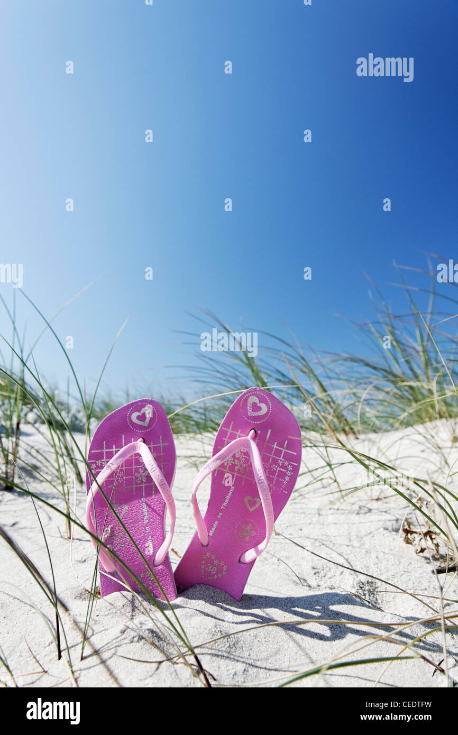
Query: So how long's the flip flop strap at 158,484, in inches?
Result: 5.0 inches.
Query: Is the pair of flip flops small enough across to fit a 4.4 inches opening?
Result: Nope.
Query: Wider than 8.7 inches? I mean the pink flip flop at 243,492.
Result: Nope.
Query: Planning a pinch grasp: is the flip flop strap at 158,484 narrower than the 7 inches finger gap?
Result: Yep.
